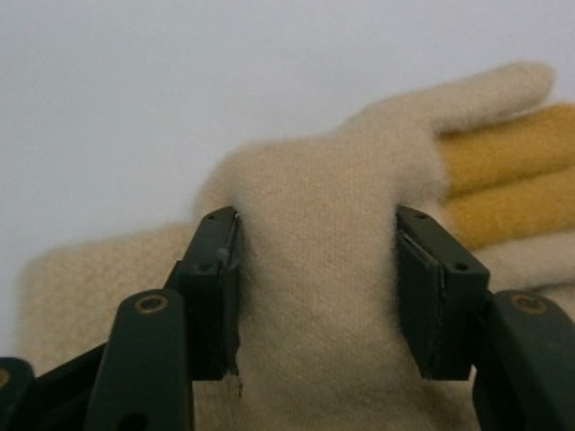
Range to point 556,228? Answer in inches.

4.0 inches from the camera.

Need depth of point 70,79 from the camera. Answer in inches.

6.4 inches or so.

depth of point 406,135
Answer in inches.

Depth: 4.2 inches.

Depth to point 153,273, please. Answer in inches.

3.9 inches, roughly.

